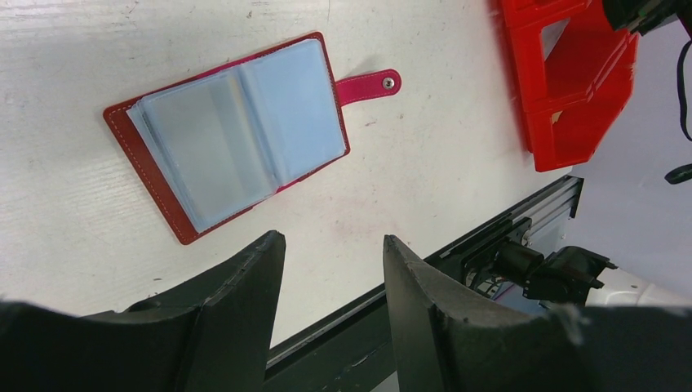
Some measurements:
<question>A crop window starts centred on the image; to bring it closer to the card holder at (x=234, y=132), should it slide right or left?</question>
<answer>left</answer>
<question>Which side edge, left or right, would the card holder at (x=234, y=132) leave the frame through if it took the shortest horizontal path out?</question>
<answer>left</answer>
